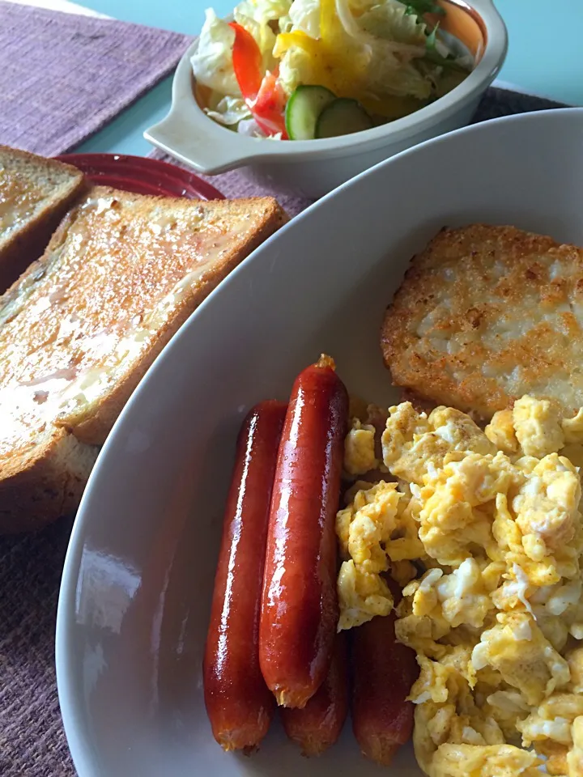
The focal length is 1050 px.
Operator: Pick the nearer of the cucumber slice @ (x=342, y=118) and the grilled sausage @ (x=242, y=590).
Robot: Comparing how far the cucumber slice @ (x=342, y=118) and the grilled sausage @ (x=242, y=590) are from the camera, the nearer is the grilled sausage.
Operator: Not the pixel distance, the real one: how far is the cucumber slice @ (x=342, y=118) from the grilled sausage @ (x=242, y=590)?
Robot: A straight line from the cucumber slice @ (x=342, y=118) to the grilled sausage @ (x=242, y=590) would be 0.208 meters long.
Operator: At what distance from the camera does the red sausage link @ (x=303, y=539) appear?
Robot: Relative to the camera, the red sausage link @ (x=303, y=539) sits at a depth of 0.329 meters.
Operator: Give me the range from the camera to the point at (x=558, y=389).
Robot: The point at (x=558, y=389) appears at a camera distance of 0.368 meters.
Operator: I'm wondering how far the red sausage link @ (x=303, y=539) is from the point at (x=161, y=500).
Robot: Straight-line distance, the point at (x=161, y=500) to the red sausage link @ (x=303, y=539): 0.055 meters.
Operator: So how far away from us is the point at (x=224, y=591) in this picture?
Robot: The depth of the point at (x=224, y=591) is 0.332 meters.
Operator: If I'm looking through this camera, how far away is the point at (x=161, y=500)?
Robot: Relative to the camera, the point at (x=161, y=500) sits at a depth of 0.355 meters.
